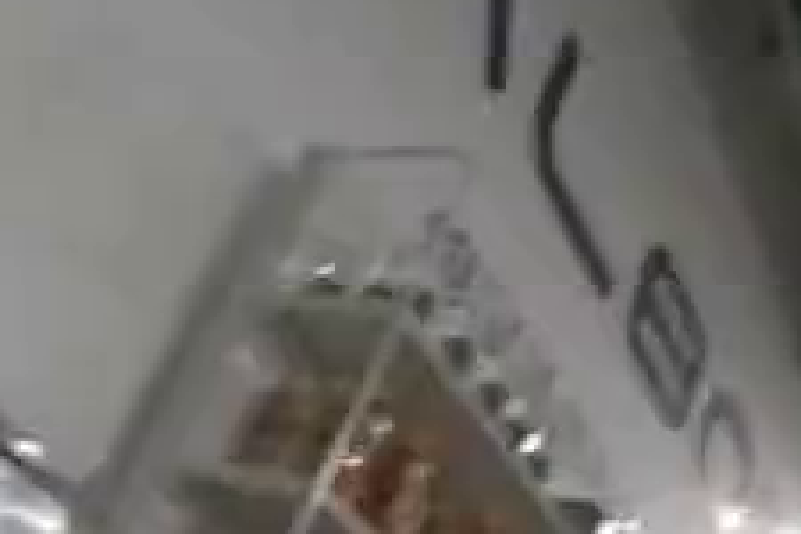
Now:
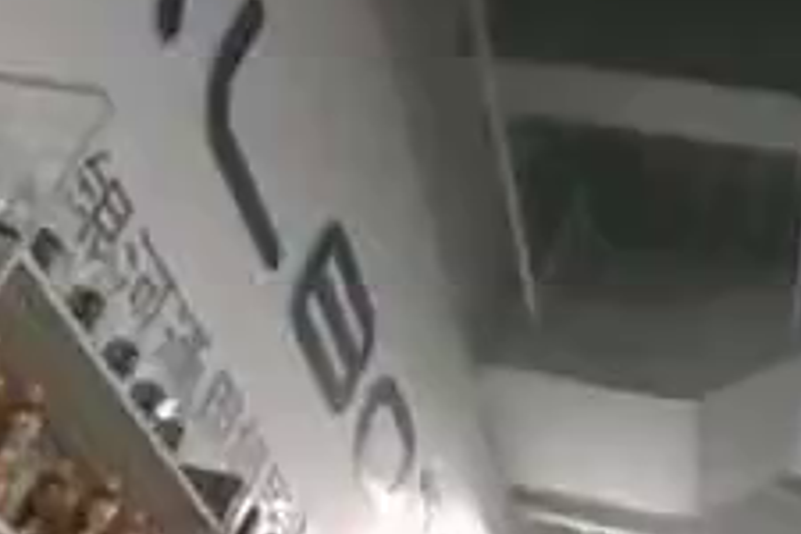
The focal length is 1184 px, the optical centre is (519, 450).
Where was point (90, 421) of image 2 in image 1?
[467, 464]
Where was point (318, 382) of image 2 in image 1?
[656, 404]
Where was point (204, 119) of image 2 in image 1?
[534, 162]
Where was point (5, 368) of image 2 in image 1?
[396, 422]
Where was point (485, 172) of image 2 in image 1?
out of view
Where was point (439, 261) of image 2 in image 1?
[764, 269]
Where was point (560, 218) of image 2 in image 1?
out of view
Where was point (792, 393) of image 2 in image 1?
out of view
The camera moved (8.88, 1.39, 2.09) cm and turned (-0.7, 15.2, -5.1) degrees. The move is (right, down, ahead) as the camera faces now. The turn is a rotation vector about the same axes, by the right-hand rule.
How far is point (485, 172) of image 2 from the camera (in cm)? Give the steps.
In image 1: out of view, so can't triangulate
Estimated depth ≈ 484.3 cm
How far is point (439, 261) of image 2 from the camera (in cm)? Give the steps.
In image 1: (764, 269)
Lens distortion: small
Corrected for the turn = (764, 269) rotated by (0.7, -15.2, 5.1) degrees = (462, 266)
Shift in x = 462 − 439 = 23 px
Pixels from centre = 462 − 519 = -57 px
Depth = (focal length × move right − pixels from centre × move ahead) / shift = (1184 × 8.88 − (-57) × 2.09) / 23 = (10513.92 − (-119.13)) / 23 = 10633.05 / 23 = 462.3 cm
